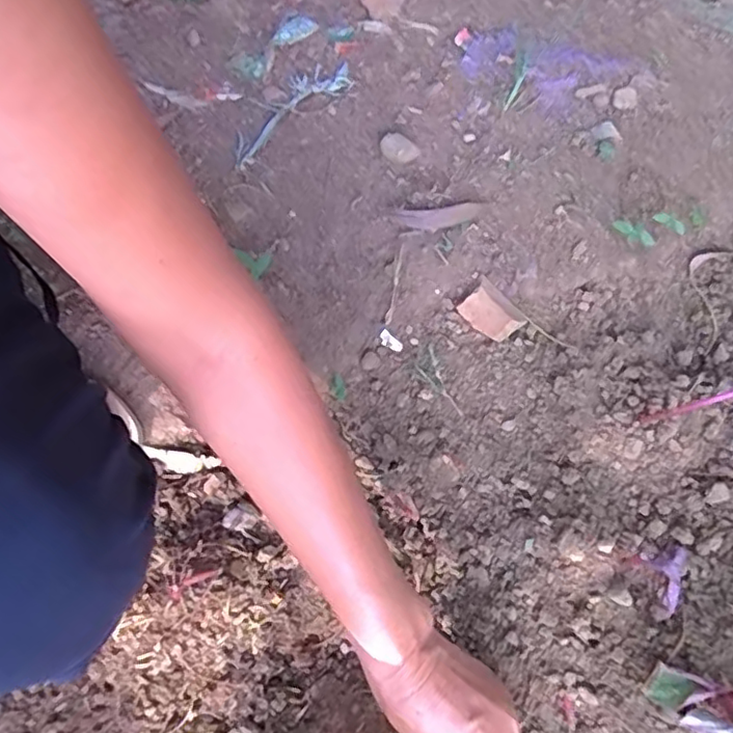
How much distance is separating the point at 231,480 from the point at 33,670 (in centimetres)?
30.7

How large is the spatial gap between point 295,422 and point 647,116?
0.560 m

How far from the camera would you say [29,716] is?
1.527 ft

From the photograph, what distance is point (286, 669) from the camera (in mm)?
479

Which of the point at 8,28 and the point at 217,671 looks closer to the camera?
the point at 8,28

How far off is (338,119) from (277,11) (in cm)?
22.1

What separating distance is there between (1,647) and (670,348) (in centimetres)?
54.6

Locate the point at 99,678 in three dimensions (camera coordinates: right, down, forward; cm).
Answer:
(-20.3, 23.7, 47.6)

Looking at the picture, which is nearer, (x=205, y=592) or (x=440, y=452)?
(x=205, y=592)

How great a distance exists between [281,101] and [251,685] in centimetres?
58.6

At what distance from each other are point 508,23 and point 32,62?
0.688 metres

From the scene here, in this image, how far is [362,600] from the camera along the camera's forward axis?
14.20 inches

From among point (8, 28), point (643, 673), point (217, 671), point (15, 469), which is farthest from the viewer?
point (217, 671)

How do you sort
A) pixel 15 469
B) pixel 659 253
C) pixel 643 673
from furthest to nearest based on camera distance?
pixel 659 253
pixel 643 673
pixel 15 469

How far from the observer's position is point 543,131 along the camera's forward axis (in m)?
0.658

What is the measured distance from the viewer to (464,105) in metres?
0.678

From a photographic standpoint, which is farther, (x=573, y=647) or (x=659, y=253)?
(x=659, y=253)

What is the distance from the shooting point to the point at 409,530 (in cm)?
50.6

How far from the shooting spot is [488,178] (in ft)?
2.070

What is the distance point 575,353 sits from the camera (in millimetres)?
558

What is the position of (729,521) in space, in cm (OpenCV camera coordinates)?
(28.3, 12.1, 48.9)

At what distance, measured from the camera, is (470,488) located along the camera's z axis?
1.701ft

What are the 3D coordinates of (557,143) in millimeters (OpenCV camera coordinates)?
(197, -231, 650)
